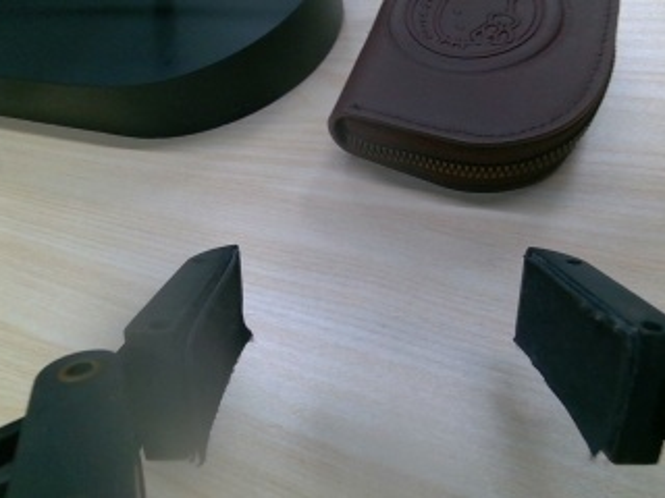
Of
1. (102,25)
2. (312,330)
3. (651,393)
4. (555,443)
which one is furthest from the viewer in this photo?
(102,25)

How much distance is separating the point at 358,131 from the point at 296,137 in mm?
37

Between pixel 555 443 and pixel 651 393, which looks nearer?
pixel 651 393

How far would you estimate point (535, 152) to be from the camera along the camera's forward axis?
137 mm

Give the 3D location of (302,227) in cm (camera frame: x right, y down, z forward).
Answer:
(-1.1, -0.8, 16.1)

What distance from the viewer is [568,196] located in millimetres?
146

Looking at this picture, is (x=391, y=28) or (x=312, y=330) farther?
(x=391, y=28)

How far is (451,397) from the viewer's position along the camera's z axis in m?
0.12

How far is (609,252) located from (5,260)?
22.0cm

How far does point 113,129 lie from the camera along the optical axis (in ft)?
0.68

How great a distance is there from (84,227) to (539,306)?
6.72 inches

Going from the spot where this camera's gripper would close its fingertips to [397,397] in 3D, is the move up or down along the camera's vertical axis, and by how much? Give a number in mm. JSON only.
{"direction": "down", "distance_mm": 32}

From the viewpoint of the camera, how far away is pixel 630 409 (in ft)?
0.22

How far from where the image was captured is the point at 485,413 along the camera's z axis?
4.62 inches

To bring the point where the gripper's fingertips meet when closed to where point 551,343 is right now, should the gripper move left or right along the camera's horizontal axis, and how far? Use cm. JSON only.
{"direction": "right", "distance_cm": 3.1}

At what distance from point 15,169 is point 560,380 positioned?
23.9cm

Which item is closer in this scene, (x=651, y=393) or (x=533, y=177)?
(x=651, y=393)

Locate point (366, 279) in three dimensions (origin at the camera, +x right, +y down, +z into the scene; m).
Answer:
(0.011, 0.010, 0.145)

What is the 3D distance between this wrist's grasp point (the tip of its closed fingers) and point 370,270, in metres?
0.03

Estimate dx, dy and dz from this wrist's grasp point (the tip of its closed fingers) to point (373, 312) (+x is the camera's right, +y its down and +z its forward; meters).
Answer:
(0.002, 0.011, 0.026)

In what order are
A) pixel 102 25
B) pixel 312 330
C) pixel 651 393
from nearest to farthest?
pixel 651 393 → pixel 312 330 → pixel 102 25

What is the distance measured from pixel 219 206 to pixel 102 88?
0.07 m

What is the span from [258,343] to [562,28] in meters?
0.14

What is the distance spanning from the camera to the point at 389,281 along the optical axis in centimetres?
14.3

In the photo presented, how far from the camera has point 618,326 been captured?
67 mm

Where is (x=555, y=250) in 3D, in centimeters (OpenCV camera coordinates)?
(6.9, 0.0, 13.7)

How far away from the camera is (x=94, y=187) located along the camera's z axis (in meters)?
0.19
